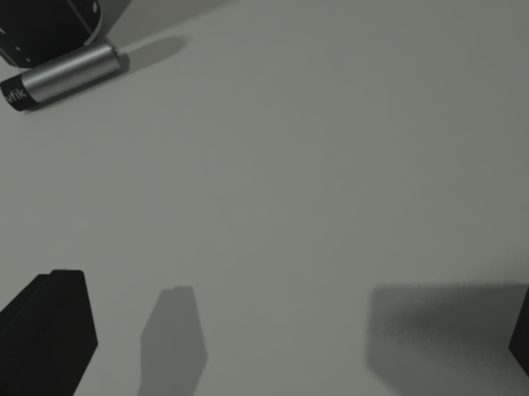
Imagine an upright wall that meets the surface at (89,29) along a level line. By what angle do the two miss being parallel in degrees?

0

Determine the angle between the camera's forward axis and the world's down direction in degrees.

31

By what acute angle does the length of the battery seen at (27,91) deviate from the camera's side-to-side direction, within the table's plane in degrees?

20

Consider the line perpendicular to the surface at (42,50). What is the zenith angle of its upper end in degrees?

90

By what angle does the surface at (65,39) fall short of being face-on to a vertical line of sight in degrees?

90

